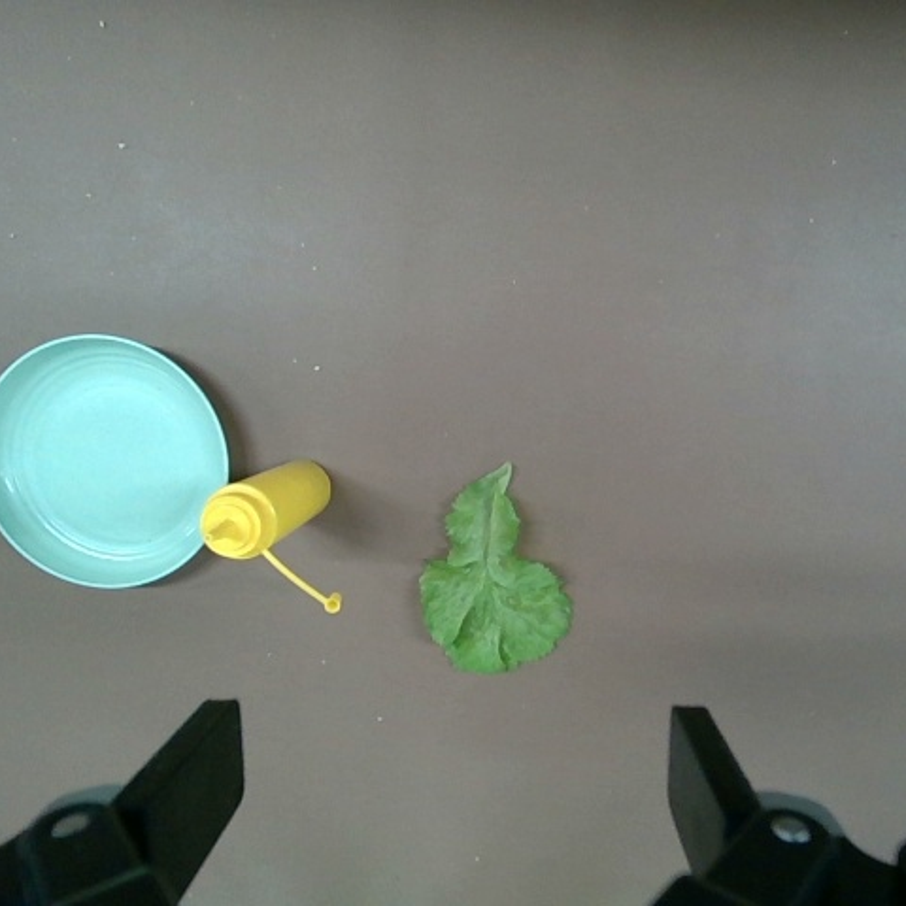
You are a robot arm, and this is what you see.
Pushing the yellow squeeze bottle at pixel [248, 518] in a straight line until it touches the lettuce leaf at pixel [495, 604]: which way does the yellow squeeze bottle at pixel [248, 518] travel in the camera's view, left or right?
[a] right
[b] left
a
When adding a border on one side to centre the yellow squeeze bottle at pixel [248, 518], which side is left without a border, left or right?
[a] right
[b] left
a
